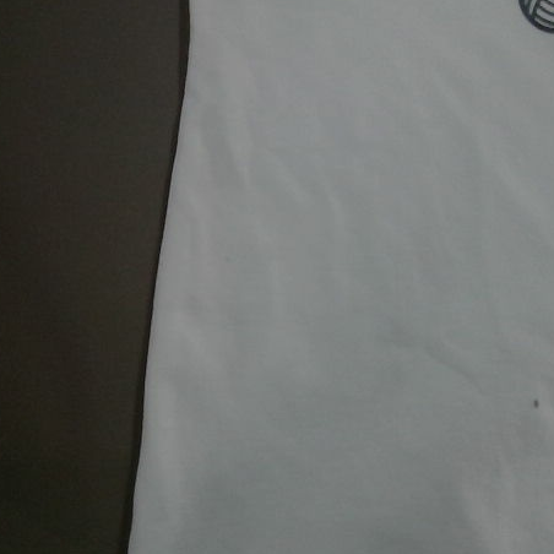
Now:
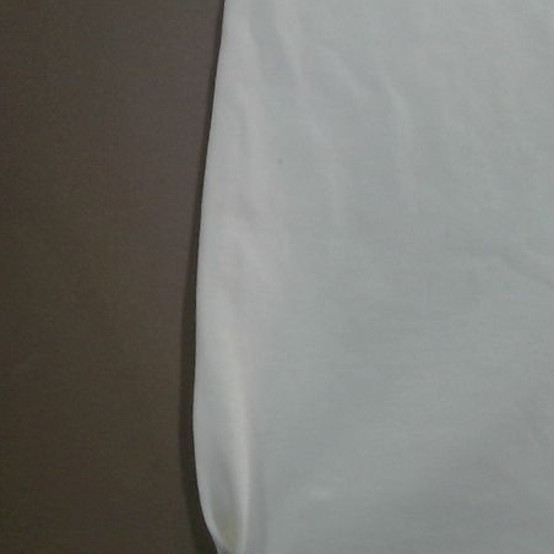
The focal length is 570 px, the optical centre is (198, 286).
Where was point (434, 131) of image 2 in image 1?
[367, 233]
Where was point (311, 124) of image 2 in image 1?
[256, 227]
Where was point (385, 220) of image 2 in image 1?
[320, 315]
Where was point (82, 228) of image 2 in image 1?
[43, 323]
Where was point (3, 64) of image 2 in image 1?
out of view
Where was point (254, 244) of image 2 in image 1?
[200, 338]
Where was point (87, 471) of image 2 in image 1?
[41, 551]
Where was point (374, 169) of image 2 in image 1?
[311, 269]
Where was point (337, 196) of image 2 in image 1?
[277, 293]
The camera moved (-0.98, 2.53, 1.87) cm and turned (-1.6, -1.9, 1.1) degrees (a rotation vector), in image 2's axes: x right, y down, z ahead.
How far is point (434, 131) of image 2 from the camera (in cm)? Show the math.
Match in image 1: (367, 233)
Lens distortion: small
Corrected for the turn = (367, 233) rotated by (1.6, 1.9, -1.1) degrees = (387, 213)
Disparity in y = 213 - 131 = 82 px
Pixels from centre = 213 - 286 = -73 px
Depth = (focal length * move down - pixels from centre * move ahead) / disparity = (570 * 2.53 - (-73) * 1.87) / 82 = (1442.1 - (-136.51)) / 82 = 1578.61 / 82 = 19.3 cm
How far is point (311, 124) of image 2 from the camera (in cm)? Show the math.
Match in image 1: (256, 227)
Lens distortion: small
Corrected for the turn = (256, 227) rotated by (1.6, 1.9, -1.1) degrees = (274, 209)
Disparity in y = 209 - 124 = 85 px
Pixels from centre = 209 - 286 = -77 px
Depth = (focal length * move down - pixels from centre * move ahead) / disparity = (570 * 2.53 - (-77) * 1.87) / 85 = (1442.1 - (-143.99)) / 85 = 1586.09 / 85 = 18.7 cm
